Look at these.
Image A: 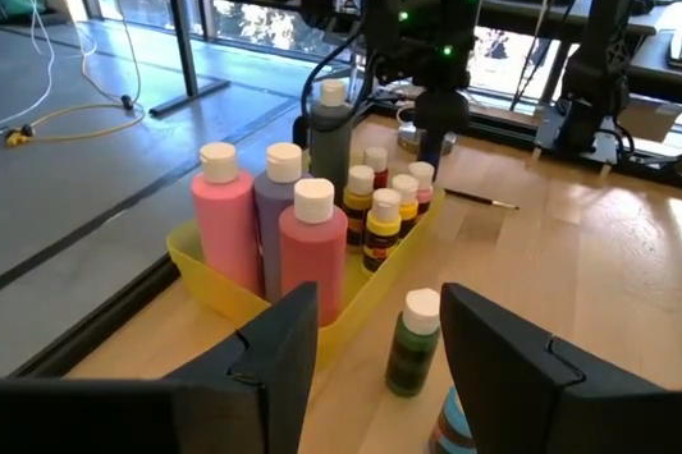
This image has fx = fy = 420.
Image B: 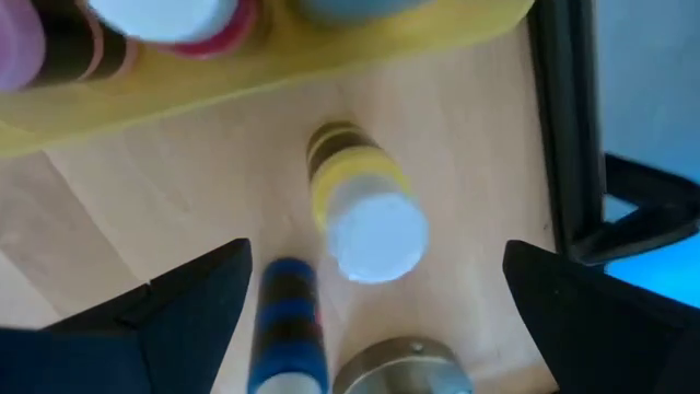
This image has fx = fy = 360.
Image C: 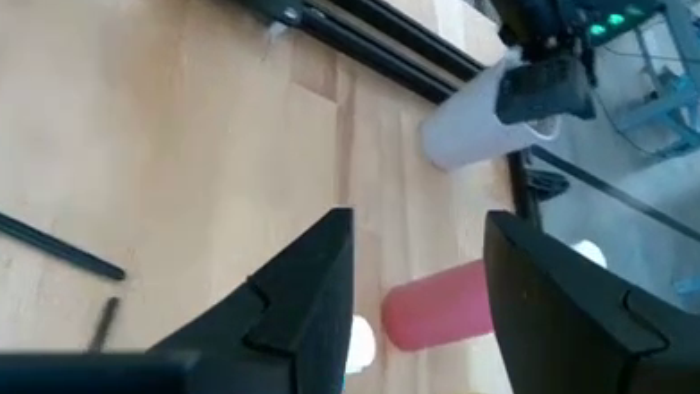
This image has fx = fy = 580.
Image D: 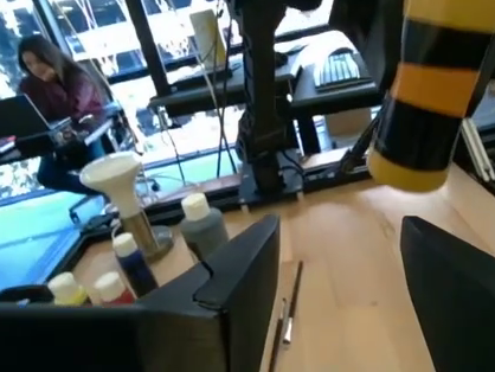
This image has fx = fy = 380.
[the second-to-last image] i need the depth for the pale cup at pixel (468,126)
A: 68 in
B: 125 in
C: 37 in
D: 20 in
D
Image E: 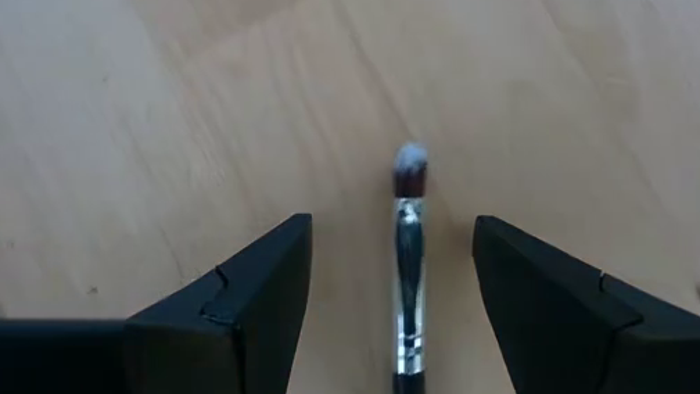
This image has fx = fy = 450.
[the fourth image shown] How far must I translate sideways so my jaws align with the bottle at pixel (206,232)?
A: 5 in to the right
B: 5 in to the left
B
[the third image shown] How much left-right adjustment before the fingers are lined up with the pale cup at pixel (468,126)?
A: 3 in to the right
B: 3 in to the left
A
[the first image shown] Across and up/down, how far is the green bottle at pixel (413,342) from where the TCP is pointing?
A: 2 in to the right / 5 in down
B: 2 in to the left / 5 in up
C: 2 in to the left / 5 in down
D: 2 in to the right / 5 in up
A
